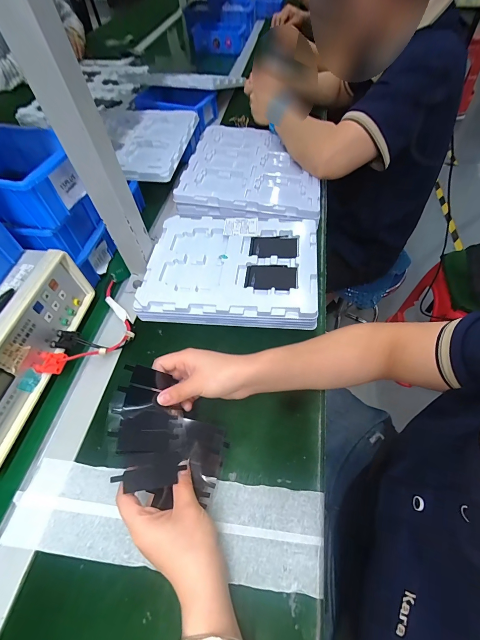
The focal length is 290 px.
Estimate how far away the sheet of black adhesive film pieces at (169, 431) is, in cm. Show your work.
Edges: (161, 373), (161, 510)
True span: about 14.8 cm
Apparent span = 510 - 373 = 137 px
Depth = focal length * true span / apparent span = 290 * 14.8 / 137 = 31.3 cm
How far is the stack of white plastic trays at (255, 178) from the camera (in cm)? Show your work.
Edges: (173, 191), (320, 197)
True span: about 31.5 cm
Apparent span = sqrt((320 - 173)^2 + (197 - 191)^2) = 147 px
Depth = focal length * true span / apparent span = 290 * 31.5 / 147 = 62.1 cm
